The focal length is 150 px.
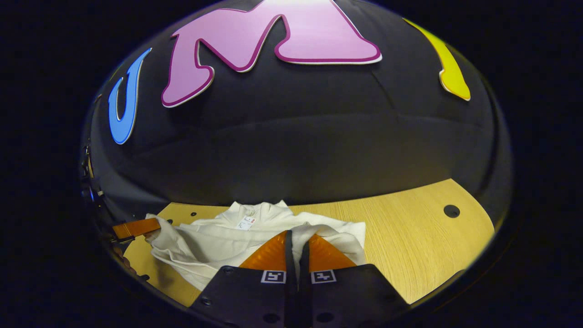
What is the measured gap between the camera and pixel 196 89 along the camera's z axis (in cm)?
16.7

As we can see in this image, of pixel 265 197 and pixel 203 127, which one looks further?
pixel 265 197

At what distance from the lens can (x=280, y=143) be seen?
254mm

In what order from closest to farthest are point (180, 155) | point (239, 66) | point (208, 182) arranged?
point (239, 66)
point (180, 155)
point (208, 182)

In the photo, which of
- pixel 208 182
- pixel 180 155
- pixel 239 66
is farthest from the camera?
pixel 208 182

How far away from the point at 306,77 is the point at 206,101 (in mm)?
171

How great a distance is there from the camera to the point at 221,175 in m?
0.324

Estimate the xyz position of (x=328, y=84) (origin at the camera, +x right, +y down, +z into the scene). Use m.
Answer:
(0.054, -0.141, 0.181)

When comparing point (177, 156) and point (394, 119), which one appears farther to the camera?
point (177, 156)

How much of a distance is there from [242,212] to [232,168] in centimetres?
15.5

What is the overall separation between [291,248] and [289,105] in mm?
211

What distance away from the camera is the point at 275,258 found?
0.279 feet

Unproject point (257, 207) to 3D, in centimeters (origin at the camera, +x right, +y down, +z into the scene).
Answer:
(-9.9, 12.8, 39.3)

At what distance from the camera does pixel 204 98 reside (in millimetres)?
192

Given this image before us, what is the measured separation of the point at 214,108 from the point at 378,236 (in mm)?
414

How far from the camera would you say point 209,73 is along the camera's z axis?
15.3 centimetres

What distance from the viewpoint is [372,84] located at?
171mm

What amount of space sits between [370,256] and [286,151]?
0.277 meters

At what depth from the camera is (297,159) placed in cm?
27.7

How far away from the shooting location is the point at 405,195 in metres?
0.312

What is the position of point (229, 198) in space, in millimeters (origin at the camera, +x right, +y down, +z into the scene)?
(-185, 103, 391)

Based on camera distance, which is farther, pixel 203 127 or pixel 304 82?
pixel 203 127

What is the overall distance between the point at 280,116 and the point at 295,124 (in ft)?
0.091
